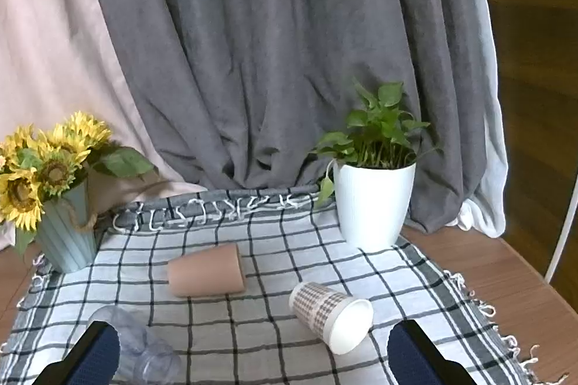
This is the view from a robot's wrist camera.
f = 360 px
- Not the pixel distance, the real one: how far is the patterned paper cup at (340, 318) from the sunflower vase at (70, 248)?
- around 483 millimetres
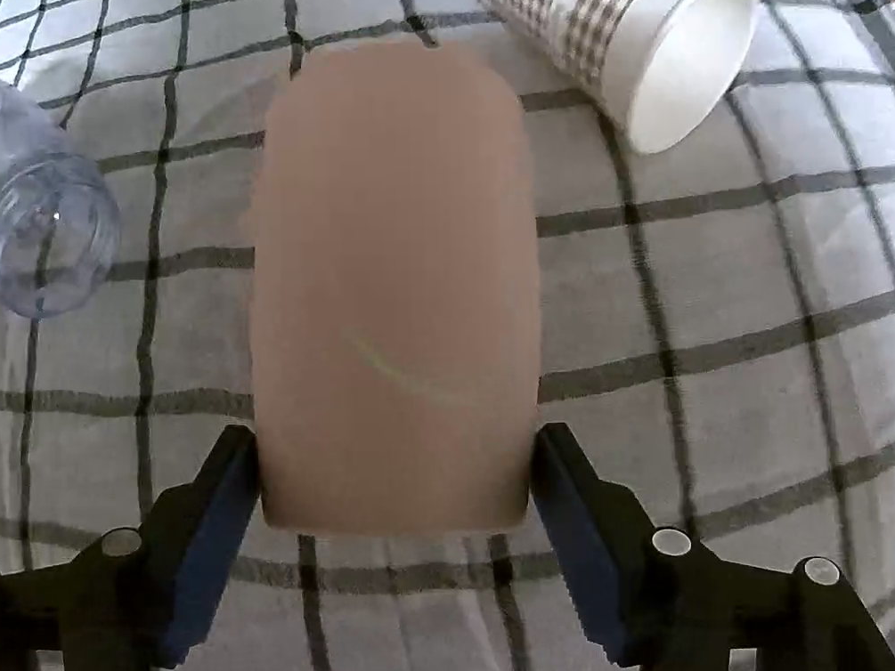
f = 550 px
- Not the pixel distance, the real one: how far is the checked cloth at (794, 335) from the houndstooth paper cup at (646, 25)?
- around 113 millimetres
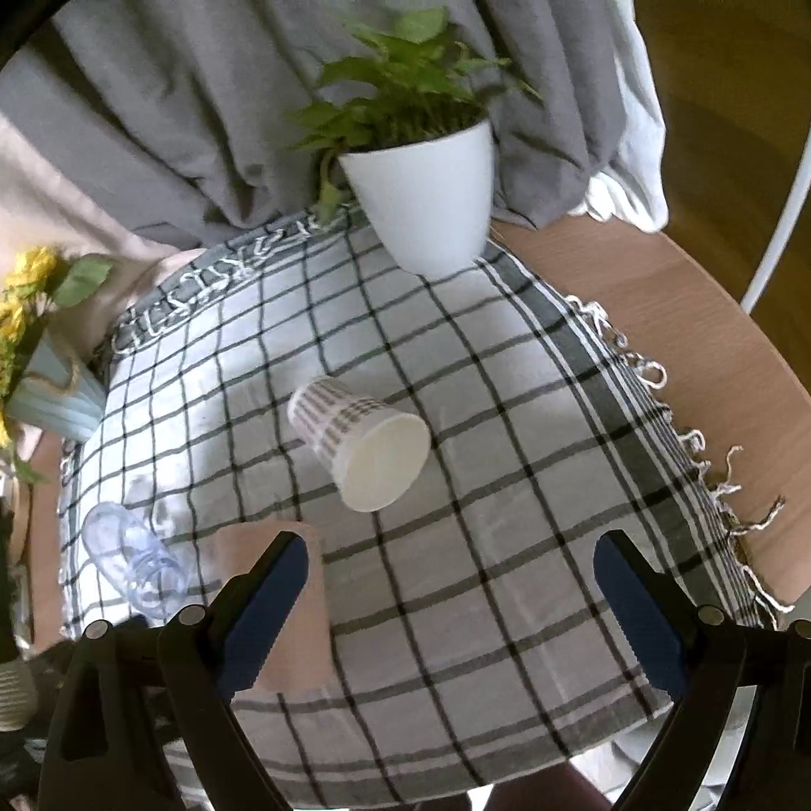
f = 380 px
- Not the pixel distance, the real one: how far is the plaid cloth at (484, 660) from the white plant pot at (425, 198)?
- around 356 millimetres
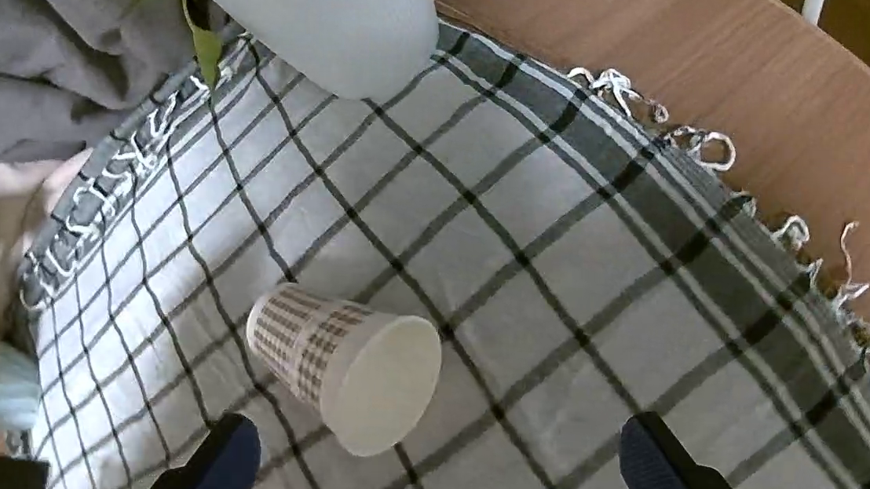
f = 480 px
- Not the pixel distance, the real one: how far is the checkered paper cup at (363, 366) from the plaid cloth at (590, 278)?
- around 126 millimetres
